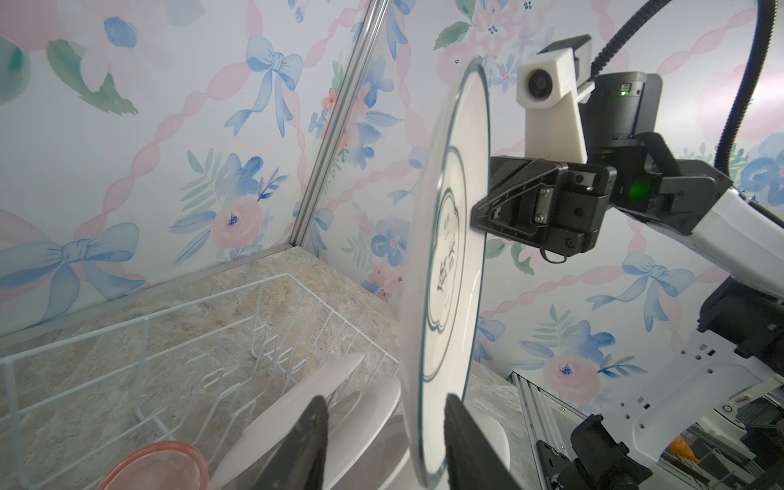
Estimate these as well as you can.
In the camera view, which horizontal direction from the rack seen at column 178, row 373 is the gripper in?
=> right
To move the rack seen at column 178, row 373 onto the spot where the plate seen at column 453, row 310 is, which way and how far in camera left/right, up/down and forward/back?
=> right 0.316 m, up 0.112 m, back 0.176 m
